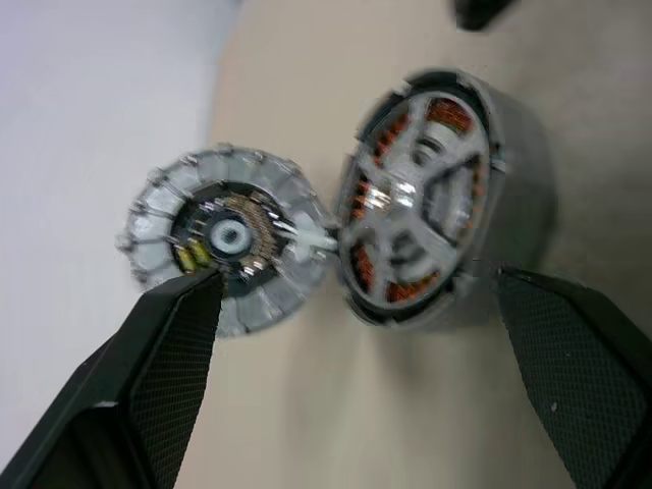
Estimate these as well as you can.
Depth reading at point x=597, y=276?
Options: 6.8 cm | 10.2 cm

10.2 cm

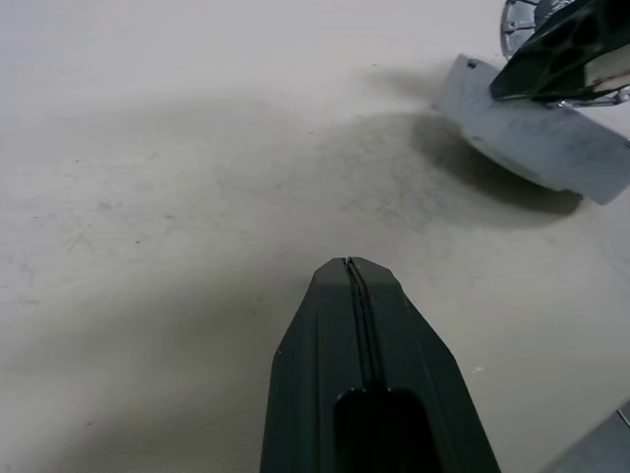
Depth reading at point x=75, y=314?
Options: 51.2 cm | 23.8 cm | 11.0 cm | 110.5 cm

11.0 cm

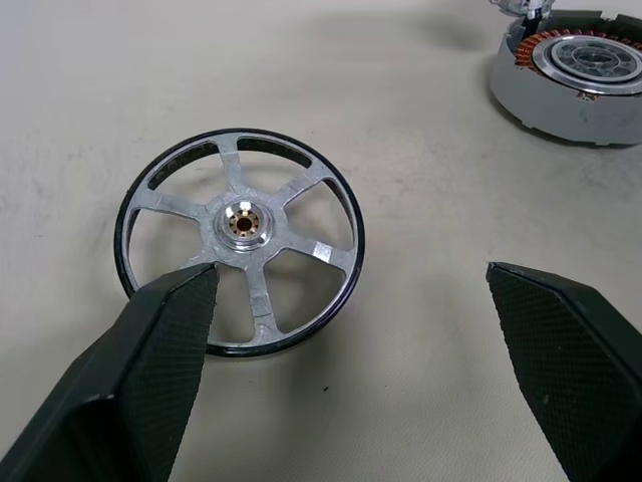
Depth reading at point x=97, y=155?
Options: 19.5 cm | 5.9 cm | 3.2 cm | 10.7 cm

19.5 cm

